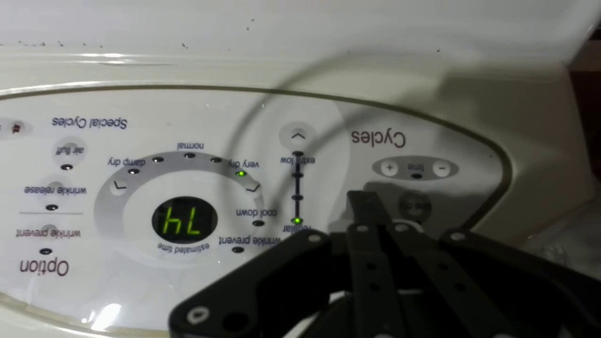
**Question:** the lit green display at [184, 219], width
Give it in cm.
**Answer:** 3.4 cm

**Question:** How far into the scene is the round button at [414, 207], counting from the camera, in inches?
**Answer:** 7.4 in

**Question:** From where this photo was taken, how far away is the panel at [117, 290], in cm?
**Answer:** 17.5 cm

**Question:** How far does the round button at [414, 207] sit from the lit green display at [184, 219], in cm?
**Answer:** 12.4 cm

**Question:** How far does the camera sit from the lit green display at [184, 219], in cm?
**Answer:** 18.3 cm

